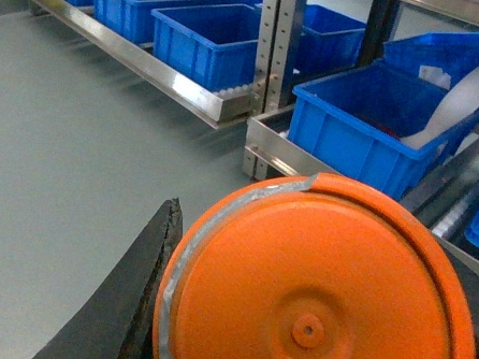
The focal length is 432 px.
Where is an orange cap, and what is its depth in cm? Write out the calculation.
Position in the image: (313, 287)
Endpoints: (161, 281), (459, 281)
Size in pixels = 459 - 161 = 298 px
True size ≈ 4.6 cm
Depth = focal length * true size / size in pixels = 432 * 4.6 / 298 = 6.7 cm
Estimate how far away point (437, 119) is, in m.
1.307
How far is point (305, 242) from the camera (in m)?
0.064
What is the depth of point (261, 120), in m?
1.269
